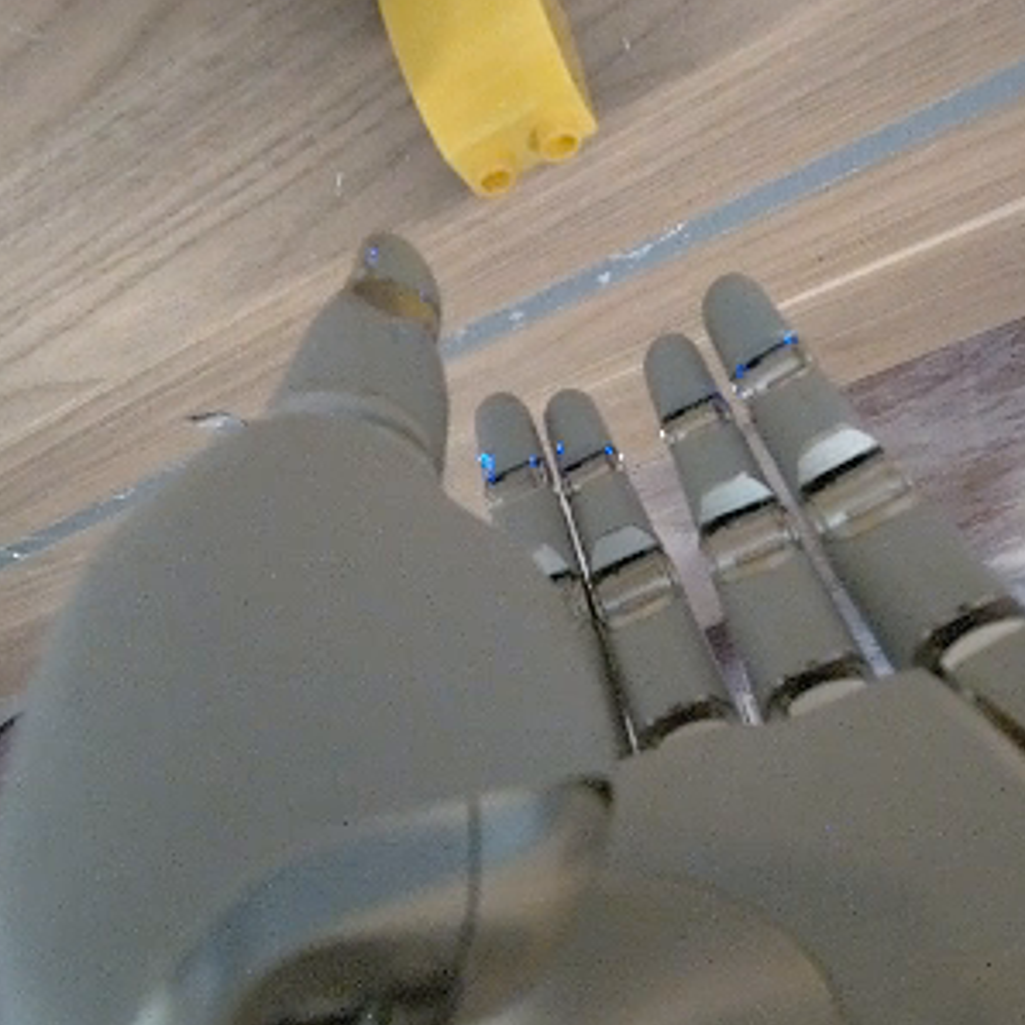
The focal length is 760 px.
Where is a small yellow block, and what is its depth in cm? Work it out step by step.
Position in the image: (466, 5)
Edges: (413, 91), (562, 19)
Span in the image = sqrt((562 - 413)^2 + (91 - 19)^2) = 165 px
Physical span: about 3.2 cm
Depth = focal length * physical span / span in the image = 760 * 3.2 / 165 = 14.7 cm
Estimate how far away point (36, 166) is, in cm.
17.7
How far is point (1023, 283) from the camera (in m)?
0.421
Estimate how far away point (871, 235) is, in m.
0.323
